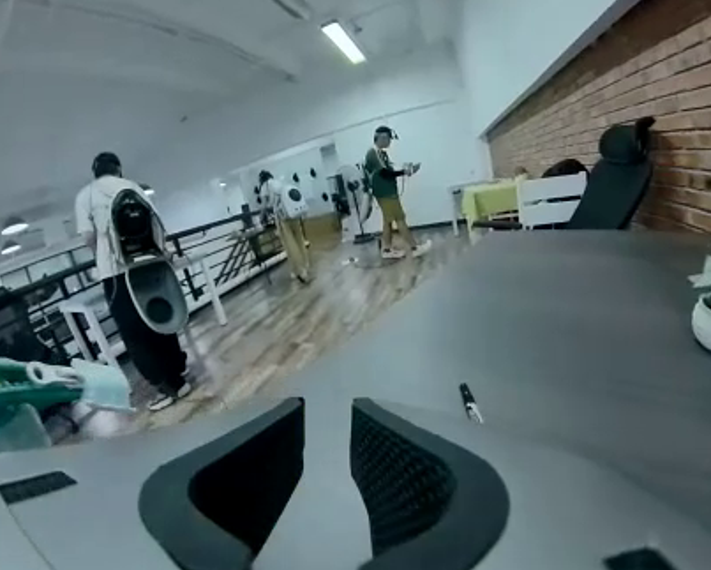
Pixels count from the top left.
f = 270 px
Which is farther away in this picture, the spot at (572, 240) or the spot at (373, 452)?
spot at (572, 240)
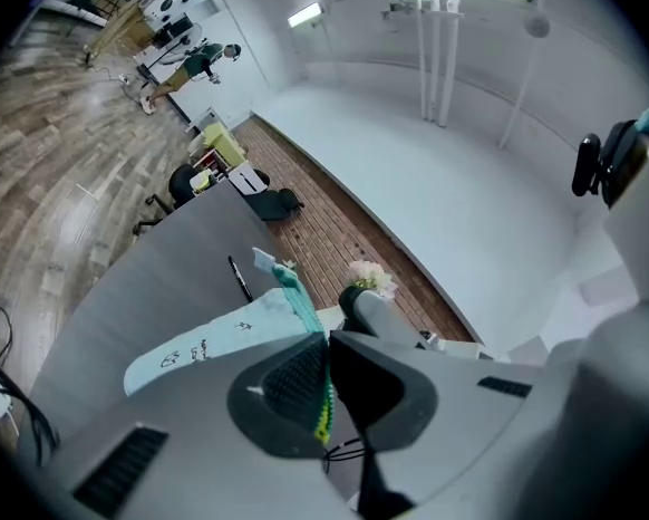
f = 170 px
Which is farther away in this picture, the spot at (445, 337) or the spot at (397, 213)?
spot at (397, 213)
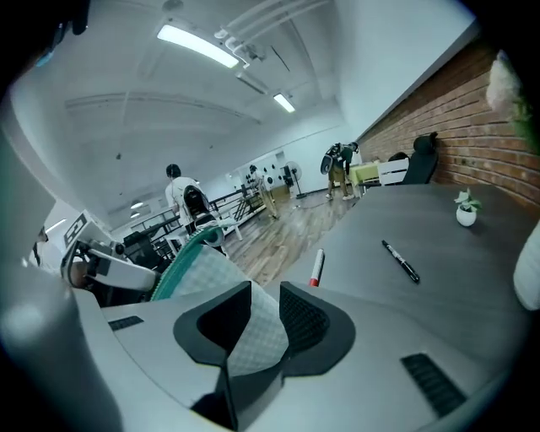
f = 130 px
Which is farther away in this picture, the spot at (260, 145) or the spot at (378, 208)?
spot at (260, 145)
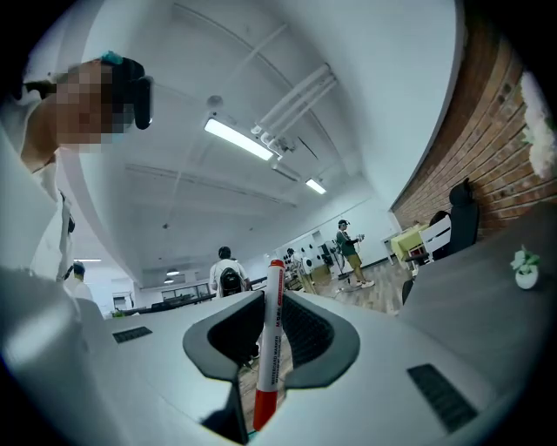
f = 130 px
Which is farther away in this picture, the spot at (312, 158) or the spot at (251, 224)?
spot at (251, 224)
